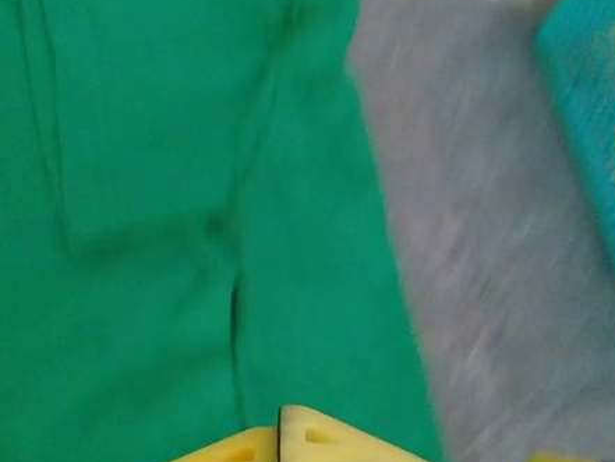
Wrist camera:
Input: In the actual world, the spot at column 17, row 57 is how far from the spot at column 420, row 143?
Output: 24.3 centimetres
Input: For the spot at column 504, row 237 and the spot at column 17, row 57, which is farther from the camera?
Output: the spot at column 504, row 237
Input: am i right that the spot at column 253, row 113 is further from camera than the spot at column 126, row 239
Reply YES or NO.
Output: YES
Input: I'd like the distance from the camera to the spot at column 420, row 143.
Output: 36.7 centimetres
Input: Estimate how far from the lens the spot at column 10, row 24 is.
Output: 23.7 centimetres
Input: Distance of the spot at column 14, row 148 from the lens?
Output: 22.2 centimetres
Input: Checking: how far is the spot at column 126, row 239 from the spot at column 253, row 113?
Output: 10.5 centimetres
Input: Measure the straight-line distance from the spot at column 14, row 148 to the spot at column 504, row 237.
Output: 30.1 centimetres
